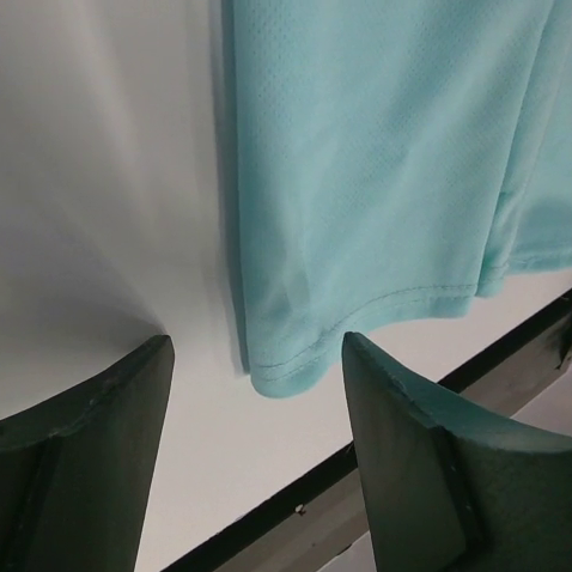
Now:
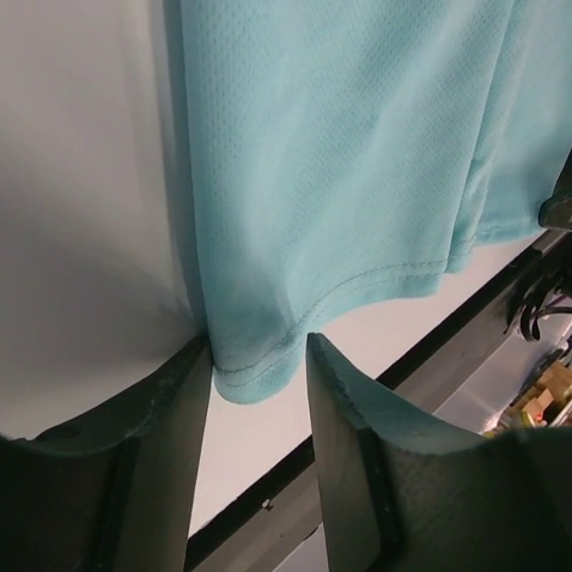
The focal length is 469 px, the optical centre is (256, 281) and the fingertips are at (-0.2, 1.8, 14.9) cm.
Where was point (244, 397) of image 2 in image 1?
[275, 392]
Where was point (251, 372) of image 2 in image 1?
[283, 369]
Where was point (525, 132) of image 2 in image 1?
[564, 166]
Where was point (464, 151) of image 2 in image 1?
[492, 184]
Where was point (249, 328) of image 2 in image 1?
[283, 329]
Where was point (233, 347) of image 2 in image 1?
[267, 345]
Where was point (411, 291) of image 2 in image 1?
[441, 311]
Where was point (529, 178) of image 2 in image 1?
[568, 212]
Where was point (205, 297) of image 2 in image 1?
[245, 300]
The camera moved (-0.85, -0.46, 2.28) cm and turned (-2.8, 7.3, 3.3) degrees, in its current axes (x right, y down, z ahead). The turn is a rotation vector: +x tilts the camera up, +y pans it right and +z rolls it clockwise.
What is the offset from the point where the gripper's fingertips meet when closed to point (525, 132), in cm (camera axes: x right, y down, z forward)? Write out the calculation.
Same point in image 1: (564, 166)
Lens distortion: small
Corrected for the turn = (564, 166) rotated by (2.8, -7.3, -3.3) degrees = (481, 135)
Shift in x = 481 - 525 = -44 px
Pixels from centre = 481 - 256 = 225 px
Depth = (focal length * move right - pixels from centre * move ahead) / shift = (469 * (-0.85) - 225 * 2.28) / (-44) = (-398.65 - 513) / (-44) = -911.65 / (-44) = 20.7 cm
Right of the camera = (x - centre x) * depth / focal length = (525 - 256) * 20.7 / 469 = 11.9 cm
Down from the camera = (y - centre y) * depth / focal length = (132 - 281) * 20.7 / 469 = -6.6 cm
Offset = (right, down, depth) - fingertips = (11.9, -6.6, 20.7) - (-0.2, 1.8, 14.9) = (12.1, -8.4, 5.8) cm
Is that point where the fingertips would close? no
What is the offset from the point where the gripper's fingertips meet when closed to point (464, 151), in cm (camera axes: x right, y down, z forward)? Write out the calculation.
Same point in image 1: (492, 184)
Lens distortion: small
Corrected for the turn = (492, 184) rotated by (2.8, -7.3, -3.3) degrees = (417, 154)
Shift in x = 417 - 464 = -47 px
Pixels from centre = 417 - 256 = 161 px
Depth = (focal length * move right - pixels from centre * move ahead) / shift = (469 * (-0.85) - 161 * 2.28) / (-47) = (-398.65 - 367.08) / (-47) = -765.73 / (-47) = 16.3 cm
Right of the camera = (x - centre x) * depth / focal length = (464 - 256) * 16.3 / 469 = 7.2 cm
Down from the camera = (y - centre y) * depth / focal length = (151 - 281) * 16.3 / 469 = -4.5 cm
Offset = (right, down, depth) - fingertips = (7.2, -4.5, 16.3) - (-0.2, 1.8, 14.9) = (7.4, -6.3, 1.4) cm
Is that point where the fingertips would close? no
